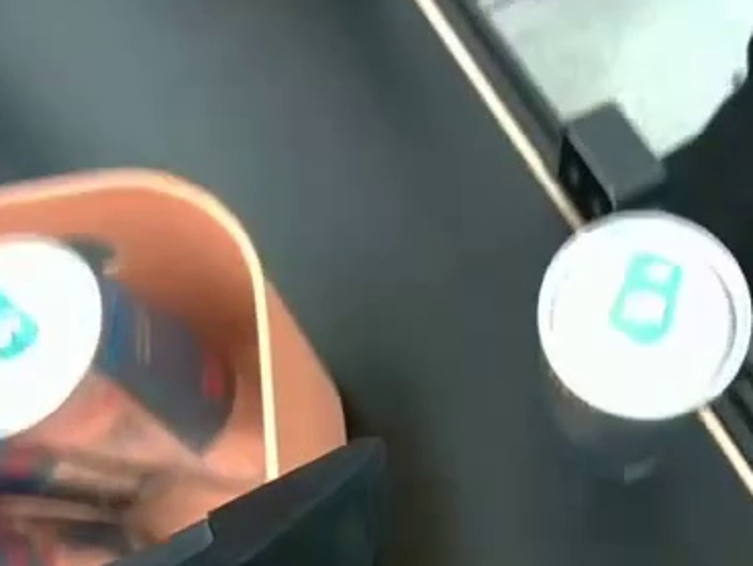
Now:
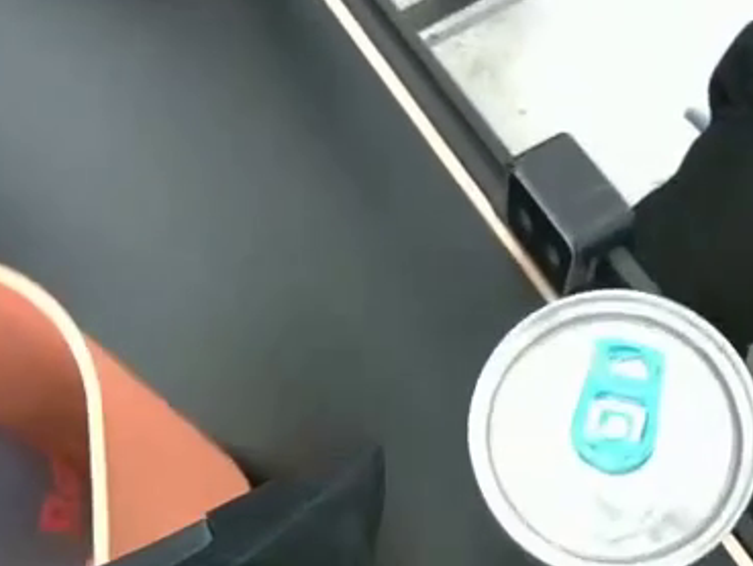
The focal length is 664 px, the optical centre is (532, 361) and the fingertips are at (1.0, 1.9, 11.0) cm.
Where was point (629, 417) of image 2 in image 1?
[655, 304]
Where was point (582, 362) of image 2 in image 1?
[622, 266]
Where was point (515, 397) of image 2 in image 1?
[571, 289]
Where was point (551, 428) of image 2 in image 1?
[598, 308]
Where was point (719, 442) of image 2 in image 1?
[719, 323]
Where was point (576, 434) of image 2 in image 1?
[615, 313]
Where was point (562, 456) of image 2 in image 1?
[605, 328]
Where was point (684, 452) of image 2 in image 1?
[695, 328]
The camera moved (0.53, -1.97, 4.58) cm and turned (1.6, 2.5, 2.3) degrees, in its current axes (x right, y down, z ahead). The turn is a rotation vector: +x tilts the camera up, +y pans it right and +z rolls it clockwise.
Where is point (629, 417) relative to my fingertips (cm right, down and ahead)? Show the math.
In image 1: (655, 304)
Lens distortion: small
Corrected for the turn = (655, 304) rotated by (-1.6, -2.5, -2.3) degrees = (623, 319)
Shift in y = 319 − 417 = -98 px
Pixels from centre = 319 − 361 = -42 px
Depth = (focal length × move down − pixels from centre × move ahead) / shift = (664 × (-1.97) − (-42) × 4.58) / (-98) = (-1308.08 − (-192.36)) / (-98) = -1115.72 / (-98) = 11.4 cm
Right of the camera = (x − centre x) × depth / focal length = (629 − 532) × 11.4 / 664 = 1.7 cm
Down from the camera = (y − centre y) × depth / focal length = (417 − 361) × 11.4 / 664 = 1.0 cm
From the fingertips = (right, down, depth) − fingertips = (1.7, 1.0, 11.4) − (1.0, 1.9, 11.0) = (0.7, -0.9, 0.4) cm
Is that point where the fingertips would close? maybe
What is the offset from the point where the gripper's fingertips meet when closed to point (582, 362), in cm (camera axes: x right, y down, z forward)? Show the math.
In image 1: (622, 266)
Lens distortion: small
Corrected for the turn = (622, 266) rotated by (-1.6, -2.5, -2.3) degrees = (589, 282)
Shift in y = 282 − 362 = -80 px
Pixels from centre = 282 − 361 = -79 px
Depth = (focal length × move down − pixels from centre × move ahead) / shift = (664 × (-1.97) − (-79) × 4.58) / (-80) = (-1308.08 − (-361.82)) / (-80) = -946.26 / (-80) = 11.8 cm
Right of the camera = (x − centre x) × depth / focal length = (582 − 532) × 11.8 / 664 = 0.9 cm
Down from the camera = (y − centre y) × depth / focal length = (362 − 361) × 11.8 / 664 = 0.0 cm
From the fingertips = (right, down, depth) − fingertips = (0.9, 0.0, 11.8) − (1.0, 1.9, 11.0) = (-0.1, -1.9, 0.8) cm
Is that point where the fingertips would close? maybe
